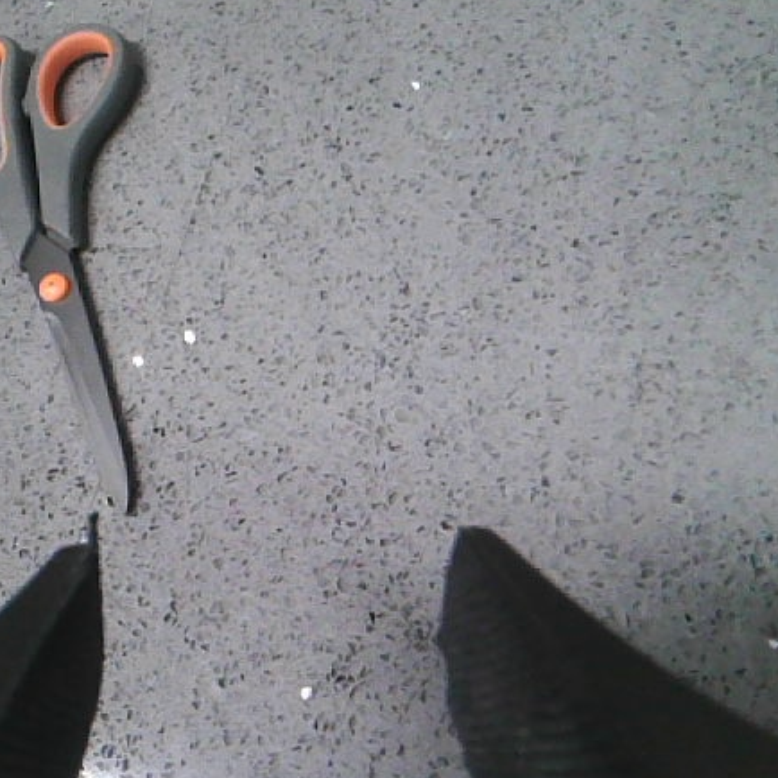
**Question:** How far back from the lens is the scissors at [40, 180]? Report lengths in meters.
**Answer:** 0.304 m.

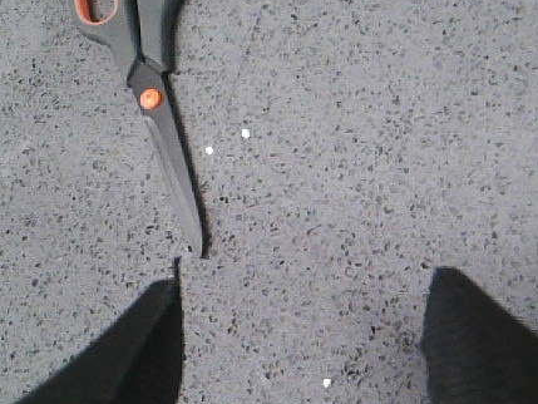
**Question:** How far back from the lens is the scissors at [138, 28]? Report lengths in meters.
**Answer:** 0.309 m.

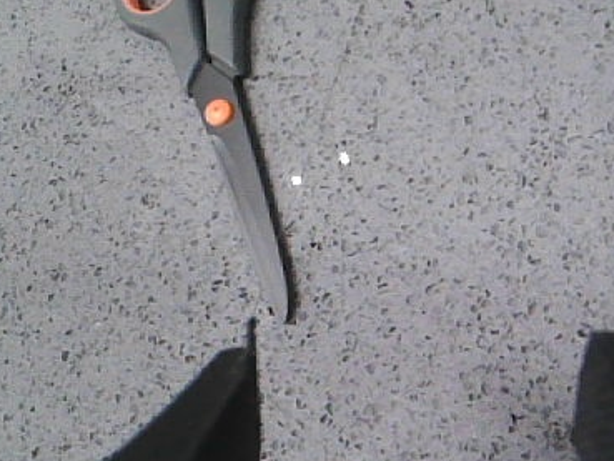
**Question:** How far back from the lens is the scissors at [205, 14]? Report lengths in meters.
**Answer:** 0.305 m.

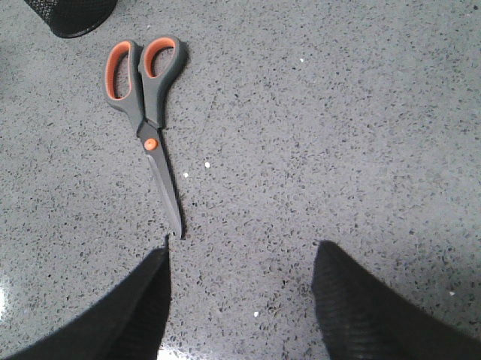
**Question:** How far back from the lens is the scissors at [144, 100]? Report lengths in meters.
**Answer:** 0.309 m.

